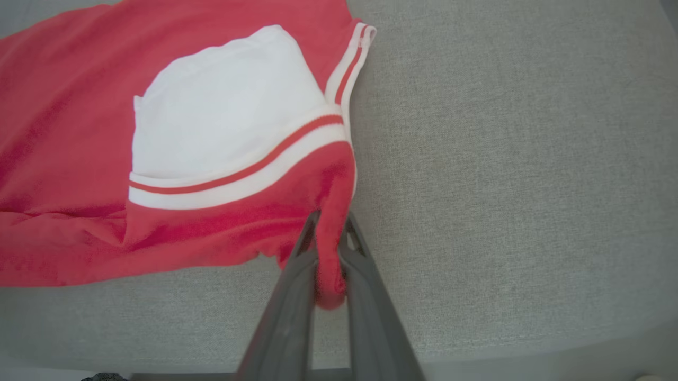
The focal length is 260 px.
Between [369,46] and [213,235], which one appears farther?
[369,46]

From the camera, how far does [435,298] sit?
168mm

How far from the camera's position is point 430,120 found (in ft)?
0.582

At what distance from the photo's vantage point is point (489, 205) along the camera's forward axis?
170 millimetres

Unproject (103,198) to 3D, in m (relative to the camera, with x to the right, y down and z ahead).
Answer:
(-0.167, -0.009, 0.178)

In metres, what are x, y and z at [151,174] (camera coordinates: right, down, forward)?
(-0.117, -0.022, 0.159)

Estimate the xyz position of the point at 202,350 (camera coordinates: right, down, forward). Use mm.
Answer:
(-94, 96, 174)

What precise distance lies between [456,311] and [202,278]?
0.563 feet

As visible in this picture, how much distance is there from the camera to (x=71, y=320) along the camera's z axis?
183 millimetres

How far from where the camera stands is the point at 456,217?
17.1cm

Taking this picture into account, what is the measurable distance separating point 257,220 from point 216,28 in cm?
15.1

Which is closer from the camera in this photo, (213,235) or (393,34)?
(213,235)

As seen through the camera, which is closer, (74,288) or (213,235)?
(213,235)

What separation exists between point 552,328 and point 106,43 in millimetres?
389

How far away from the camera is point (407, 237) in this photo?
172 millimetres

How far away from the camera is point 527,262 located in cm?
16.6

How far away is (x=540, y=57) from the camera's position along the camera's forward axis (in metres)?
0.180

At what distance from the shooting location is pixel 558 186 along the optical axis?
168 mm

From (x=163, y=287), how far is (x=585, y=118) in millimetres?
316

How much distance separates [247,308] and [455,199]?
157 mm

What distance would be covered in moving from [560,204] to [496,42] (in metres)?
0.124
